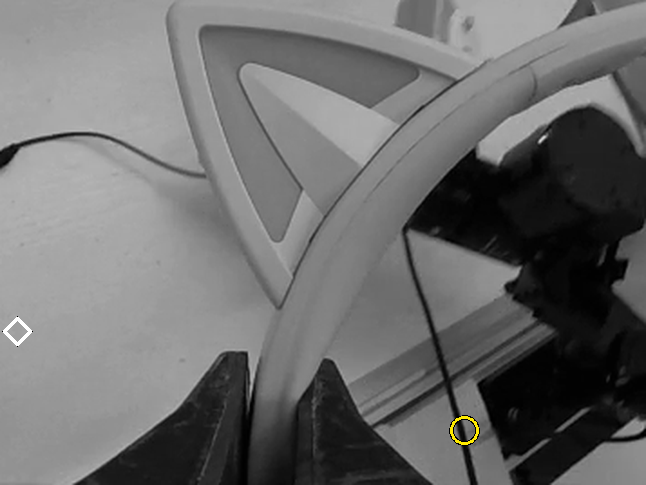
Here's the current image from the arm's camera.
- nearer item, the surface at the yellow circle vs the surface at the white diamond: surface at the white diamond
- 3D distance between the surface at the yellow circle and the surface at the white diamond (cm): 35
